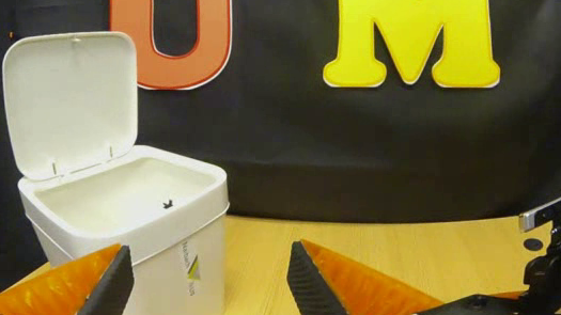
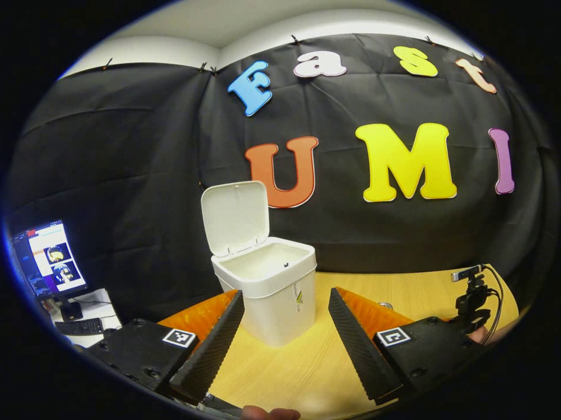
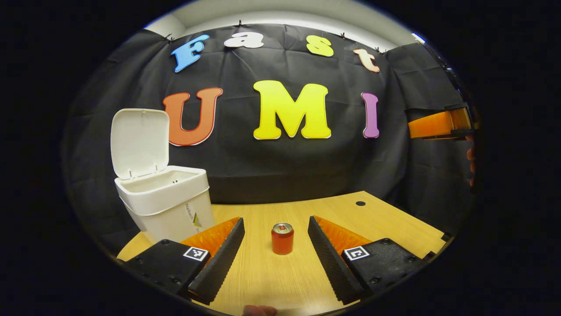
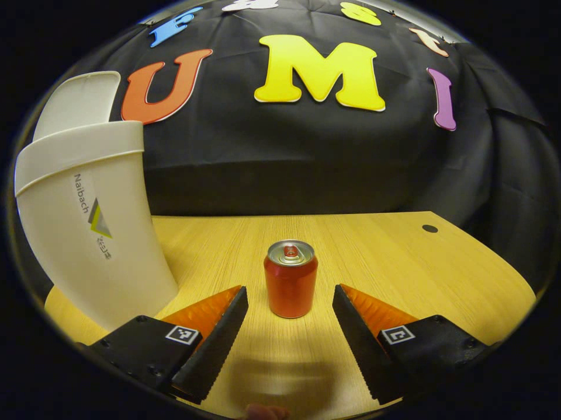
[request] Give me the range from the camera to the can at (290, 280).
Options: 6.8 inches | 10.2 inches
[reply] 6.8 inches
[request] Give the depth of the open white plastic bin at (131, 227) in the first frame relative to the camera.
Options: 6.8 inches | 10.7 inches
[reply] 10.7 inches
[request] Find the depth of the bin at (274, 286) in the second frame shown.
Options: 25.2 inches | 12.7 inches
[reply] 12.7 inches
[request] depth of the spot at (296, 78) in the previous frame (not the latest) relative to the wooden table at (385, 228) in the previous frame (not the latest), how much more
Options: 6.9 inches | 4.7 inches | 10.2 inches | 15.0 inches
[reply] 6.9 inches
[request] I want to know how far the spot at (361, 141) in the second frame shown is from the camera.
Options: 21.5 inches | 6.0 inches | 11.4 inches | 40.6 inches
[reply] 21.5 inches
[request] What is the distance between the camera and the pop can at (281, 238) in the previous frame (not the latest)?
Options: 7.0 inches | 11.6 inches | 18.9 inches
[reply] 11.6 inches
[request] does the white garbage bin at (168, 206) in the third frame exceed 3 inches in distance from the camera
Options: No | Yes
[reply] Yes
